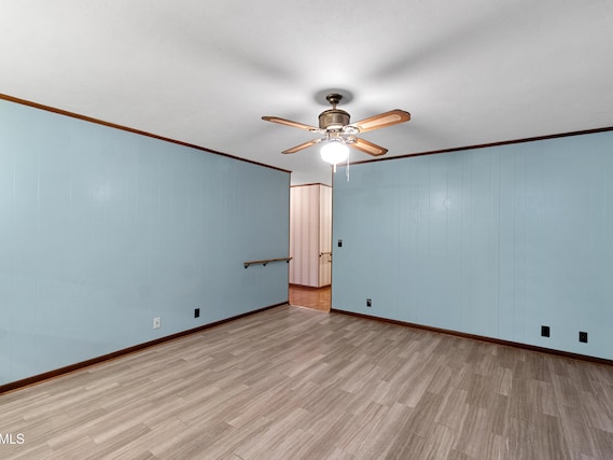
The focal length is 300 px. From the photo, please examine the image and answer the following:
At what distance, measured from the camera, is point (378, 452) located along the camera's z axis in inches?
73.6

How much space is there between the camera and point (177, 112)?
2.85 meters

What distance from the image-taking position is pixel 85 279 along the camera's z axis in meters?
2.99

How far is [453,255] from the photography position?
156 inches

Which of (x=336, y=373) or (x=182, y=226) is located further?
(x=182, y=226)

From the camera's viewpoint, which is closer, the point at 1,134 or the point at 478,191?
the point at 1,134

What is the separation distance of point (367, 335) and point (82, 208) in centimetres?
356

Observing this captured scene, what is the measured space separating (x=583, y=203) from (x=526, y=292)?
115 centimetres

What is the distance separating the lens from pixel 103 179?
311cm

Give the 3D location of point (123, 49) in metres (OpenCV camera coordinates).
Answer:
(-1.11, -1.10, 1.84)

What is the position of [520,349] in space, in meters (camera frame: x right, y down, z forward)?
(2.54, 1.42, 3.50)

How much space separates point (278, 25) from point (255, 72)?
52cm

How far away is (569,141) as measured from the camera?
3255 mm

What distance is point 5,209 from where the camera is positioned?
2.53 meters

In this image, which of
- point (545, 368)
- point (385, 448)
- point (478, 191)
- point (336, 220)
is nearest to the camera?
point (385, 448)

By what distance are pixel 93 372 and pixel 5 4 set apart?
2.87 metres

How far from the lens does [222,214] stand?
14.2 ft

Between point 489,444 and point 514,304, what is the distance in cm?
215

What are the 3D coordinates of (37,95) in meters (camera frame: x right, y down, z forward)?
(-2.20, -1.10, 2.50)

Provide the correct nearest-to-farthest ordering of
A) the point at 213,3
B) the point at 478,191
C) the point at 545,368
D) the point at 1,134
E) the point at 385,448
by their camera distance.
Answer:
1. the point at 213,3
2. the point at 385,448
3. the point at 1,134
4. the point at 545,368
5. the point at 478,191

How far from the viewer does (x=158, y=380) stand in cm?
275

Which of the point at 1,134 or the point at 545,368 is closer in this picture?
the point at 1,134

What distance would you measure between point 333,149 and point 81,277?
271cm
